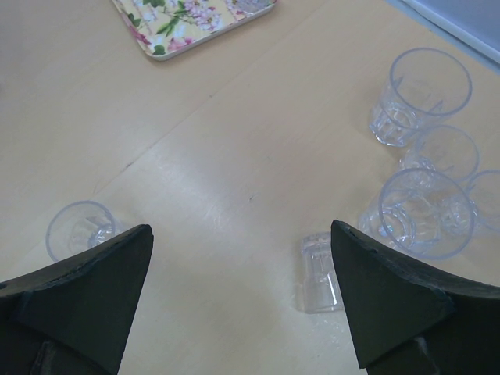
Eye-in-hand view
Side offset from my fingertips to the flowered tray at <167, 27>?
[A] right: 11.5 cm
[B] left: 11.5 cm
B
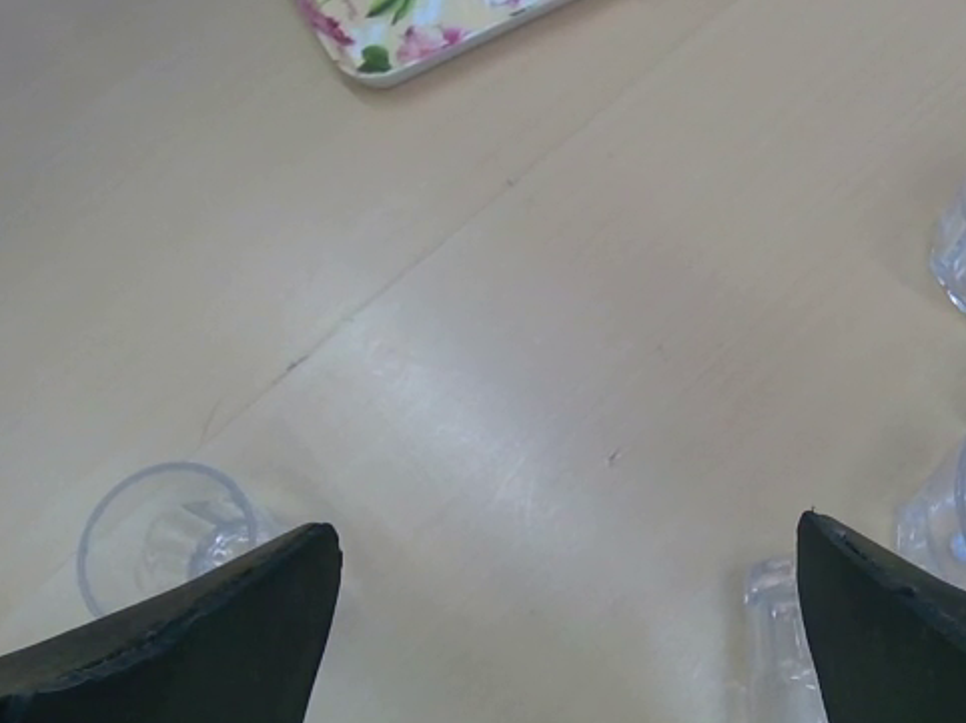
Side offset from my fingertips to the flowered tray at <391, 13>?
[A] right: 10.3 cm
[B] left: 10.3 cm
B
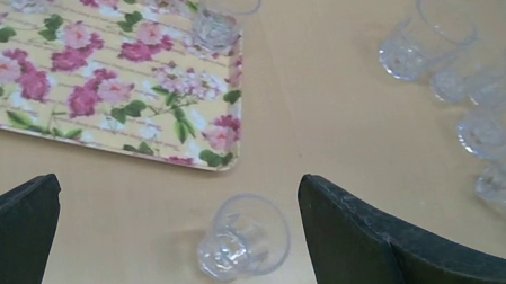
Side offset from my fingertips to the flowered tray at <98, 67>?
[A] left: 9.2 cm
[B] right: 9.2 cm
A
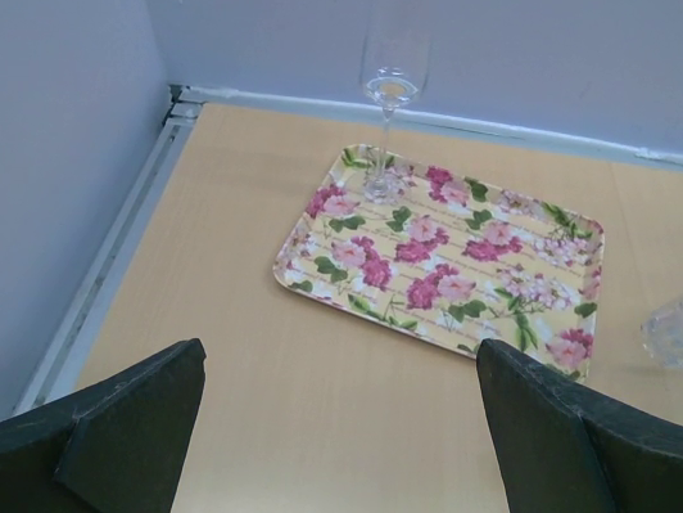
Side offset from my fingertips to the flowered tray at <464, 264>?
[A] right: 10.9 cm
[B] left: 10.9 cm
A
